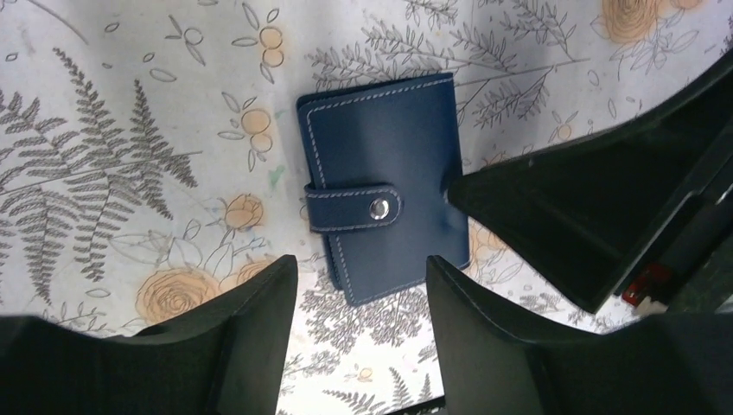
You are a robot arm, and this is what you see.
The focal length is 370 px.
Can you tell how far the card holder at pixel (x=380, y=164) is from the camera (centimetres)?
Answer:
17.7 centimetres.
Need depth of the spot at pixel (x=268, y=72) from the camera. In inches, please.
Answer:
6.5 inches.
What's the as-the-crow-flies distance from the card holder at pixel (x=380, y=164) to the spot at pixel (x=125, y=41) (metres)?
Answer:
0.117 metres.
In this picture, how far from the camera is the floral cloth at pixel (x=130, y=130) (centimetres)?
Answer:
15.8 centimetres.
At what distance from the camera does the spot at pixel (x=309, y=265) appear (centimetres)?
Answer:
19.9 centimetres.
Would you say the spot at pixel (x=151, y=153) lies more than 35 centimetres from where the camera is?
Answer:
No.
